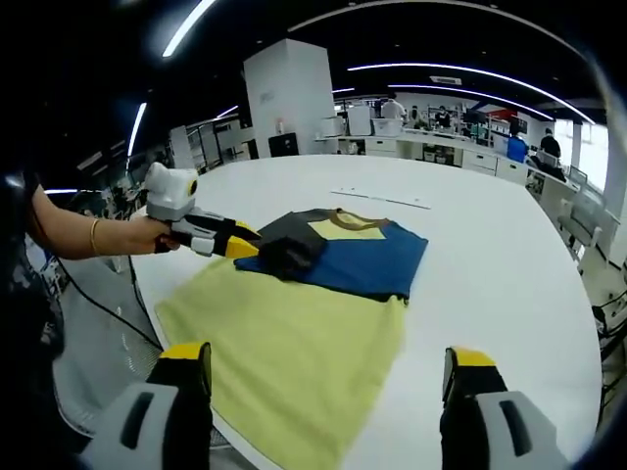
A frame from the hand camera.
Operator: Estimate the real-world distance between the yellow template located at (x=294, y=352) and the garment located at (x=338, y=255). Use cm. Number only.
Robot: 18.1
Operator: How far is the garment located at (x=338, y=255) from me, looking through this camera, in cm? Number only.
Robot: 34.5
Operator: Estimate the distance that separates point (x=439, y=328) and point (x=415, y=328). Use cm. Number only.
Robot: 3.1
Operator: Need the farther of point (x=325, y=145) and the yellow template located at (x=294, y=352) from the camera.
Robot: point (x=325, y=145)
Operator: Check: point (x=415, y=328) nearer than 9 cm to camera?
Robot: Nope.
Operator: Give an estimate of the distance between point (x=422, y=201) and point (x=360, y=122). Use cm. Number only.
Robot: 212.1
